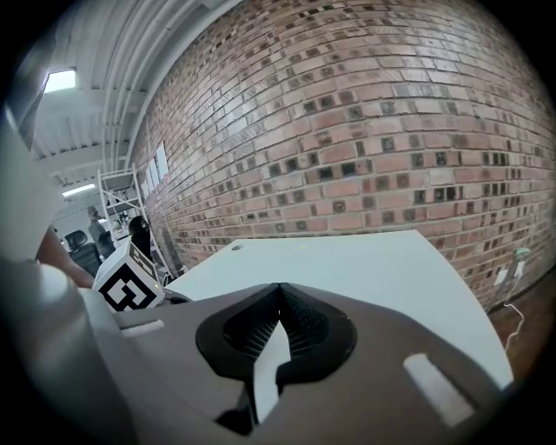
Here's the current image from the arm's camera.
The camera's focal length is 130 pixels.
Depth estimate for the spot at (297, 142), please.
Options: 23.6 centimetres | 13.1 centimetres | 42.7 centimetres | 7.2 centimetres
42.7 centimetres
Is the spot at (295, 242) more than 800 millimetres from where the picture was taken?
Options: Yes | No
No
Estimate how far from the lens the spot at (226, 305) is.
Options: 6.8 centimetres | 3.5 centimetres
6.8 centimetres
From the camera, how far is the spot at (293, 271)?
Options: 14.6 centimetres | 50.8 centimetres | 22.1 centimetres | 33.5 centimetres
33.5 centimetres
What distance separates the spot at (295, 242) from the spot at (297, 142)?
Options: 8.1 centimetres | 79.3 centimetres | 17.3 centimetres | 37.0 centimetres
37.0 centimetres
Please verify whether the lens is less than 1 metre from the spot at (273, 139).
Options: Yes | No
Yes
